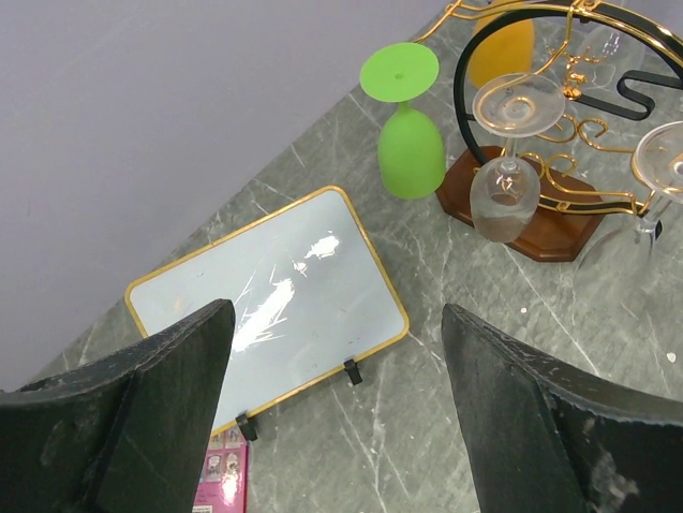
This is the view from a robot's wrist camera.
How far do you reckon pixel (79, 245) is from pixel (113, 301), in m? My estimate is 0.129 meters.
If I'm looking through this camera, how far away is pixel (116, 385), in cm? The camera is 7.6 centimeters from pixel (116, 385).
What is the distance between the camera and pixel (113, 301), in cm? It's about 68.1 centimeters away.
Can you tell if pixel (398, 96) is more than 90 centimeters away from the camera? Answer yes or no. No.
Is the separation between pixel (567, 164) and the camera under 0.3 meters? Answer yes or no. No.
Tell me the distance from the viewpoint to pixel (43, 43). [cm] That's 43.0 centimeters.
